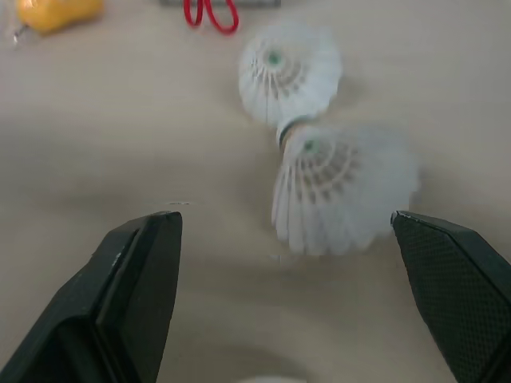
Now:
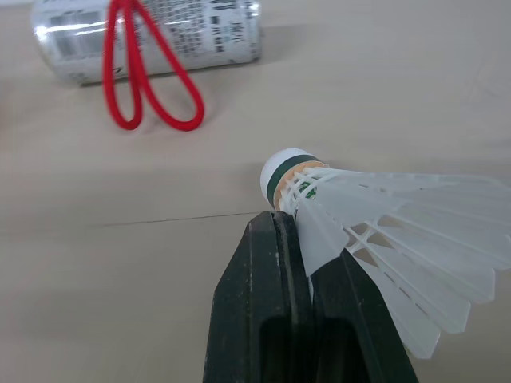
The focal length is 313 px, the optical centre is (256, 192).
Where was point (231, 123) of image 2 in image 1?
[252, 33]
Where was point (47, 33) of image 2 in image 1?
out of view
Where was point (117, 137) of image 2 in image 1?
[186, 32]
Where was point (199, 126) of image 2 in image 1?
[233, 34]
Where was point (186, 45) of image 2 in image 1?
out of view
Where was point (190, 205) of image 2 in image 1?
[223, 61]
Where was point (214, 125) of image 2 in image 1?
[242, 33]
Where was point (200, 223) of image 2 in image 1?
[227, 67]
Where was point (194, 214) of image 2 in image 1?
[224, 64]
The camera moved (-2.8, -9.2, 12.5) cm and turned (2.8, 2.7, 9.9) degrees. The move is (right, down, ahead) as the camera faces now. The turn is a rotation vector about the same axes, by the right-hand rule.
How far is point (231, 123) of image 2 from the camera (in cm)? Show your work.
In image 1: (252, 33)
Lens distortion: small
Without the rotation = (252, 33) rotated by (-2.8, -2.7, -9.9) degrees = (212, 55)
Disparity in y = 55 - 123 = -68 px
Pixels from centre = 55 - 192 = -137 px
Depth = (focal length * move down - pixels from centre * move ahead) / disparity = (313 * (-9.2) - (-137) * 12.5) / (-68) = (-2879.6 - (-1712.5)) / (-68) = -1167.1 / (-68) = 17.2 cm
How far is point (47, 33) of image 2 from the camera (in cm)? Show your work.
In image 1: out of view, so can't triangulate
Depth ≈ 18.6 cm
